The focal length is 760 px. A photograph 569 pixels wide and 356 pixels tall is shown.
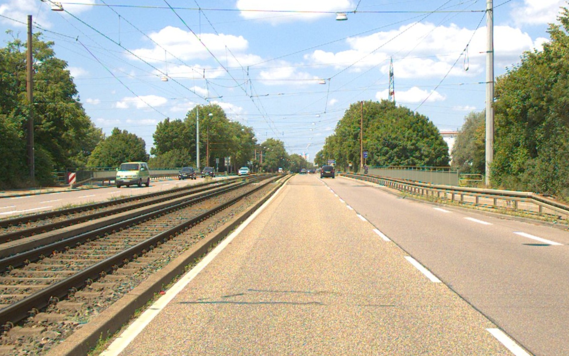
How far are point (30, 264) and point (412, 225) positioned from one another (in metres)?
11.0

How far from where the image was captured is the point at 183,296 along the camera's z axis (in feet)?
28.4

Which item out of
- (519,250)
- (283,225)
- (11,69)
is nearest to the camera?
(519,250)

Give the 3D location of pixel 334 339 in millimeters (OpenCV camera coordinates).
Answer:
(444, 1364, 6726)

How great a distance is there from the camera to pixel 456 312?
26.0 feet

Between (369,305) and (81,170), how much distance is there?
62.7 meters

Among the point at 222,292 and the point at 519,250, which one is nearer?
the point at 222,292

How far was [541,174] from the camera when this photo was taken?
3202cm

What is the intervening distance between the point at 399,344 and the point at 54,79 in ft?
197

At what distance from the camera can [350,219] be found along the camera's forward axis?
71.6 feet

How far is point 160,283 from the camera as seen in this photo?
359 inches

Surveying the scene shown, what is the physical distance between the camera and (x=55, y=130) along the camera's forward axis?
64094mm

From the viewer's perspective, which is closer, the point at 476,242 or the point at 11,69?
the point at 476,242

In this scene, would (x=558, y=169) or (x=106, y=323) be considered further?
(x=558, y=169)

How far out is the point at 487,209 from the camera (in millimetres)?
26973

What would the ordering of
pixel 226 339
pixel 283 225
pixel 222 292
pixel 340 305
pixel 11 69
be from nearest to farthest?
pixel 226 339
pixel 340 305
pixel 222 292
pixel 283 225
pixel 11 69

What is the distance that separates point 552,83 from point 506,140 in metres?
6.52

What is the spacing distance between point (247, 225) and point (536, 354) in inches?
533

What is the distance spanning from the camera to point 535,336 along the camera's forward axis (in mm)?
6803

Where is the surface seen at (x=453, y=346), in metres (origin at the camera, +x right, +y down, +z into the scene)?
(1.45, 1.37, 6.45)

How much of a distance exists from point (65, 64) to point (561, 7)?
146 feet

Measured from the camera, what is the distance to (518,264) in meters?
12.0

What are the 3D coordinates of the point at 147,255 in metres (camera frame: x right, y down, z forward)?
(-2.20, 1.19, 12.35)
